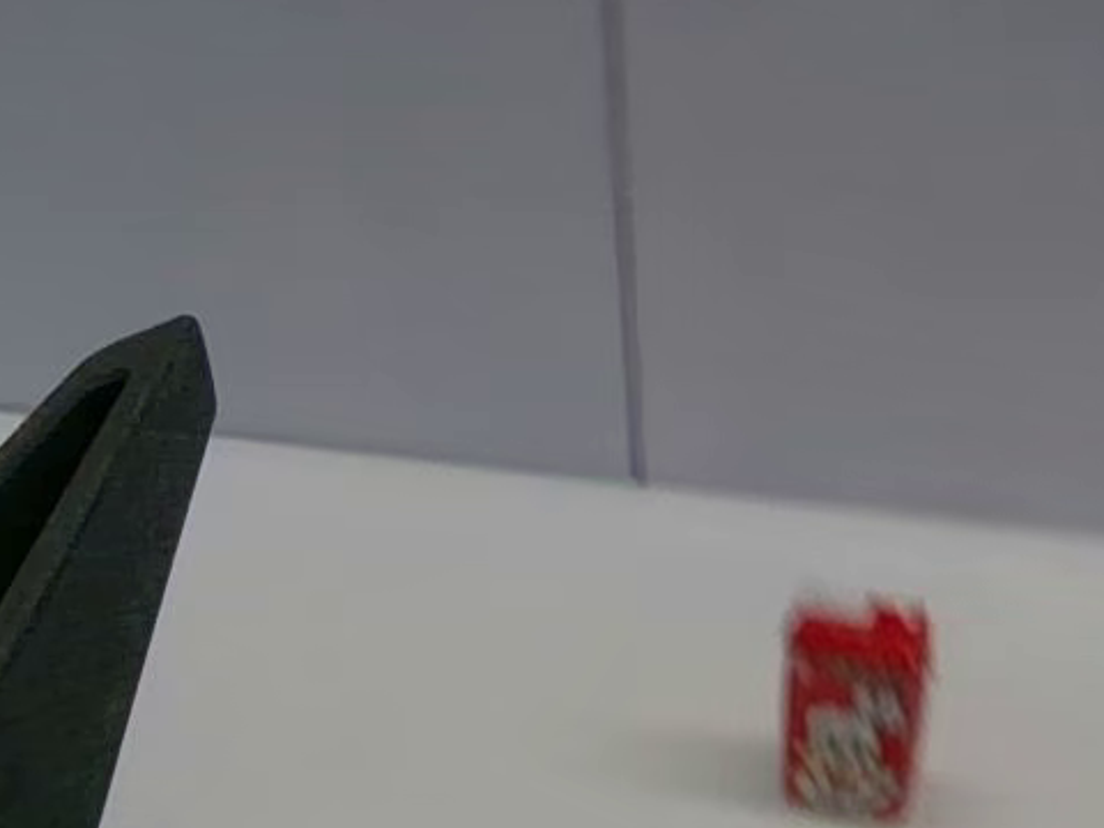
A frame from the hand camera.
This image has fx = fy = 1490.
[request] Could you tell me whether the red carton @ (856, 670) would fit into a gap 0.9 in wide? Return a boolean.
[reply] False
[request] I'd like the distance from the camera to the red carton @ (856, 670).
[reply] 54.8 cm
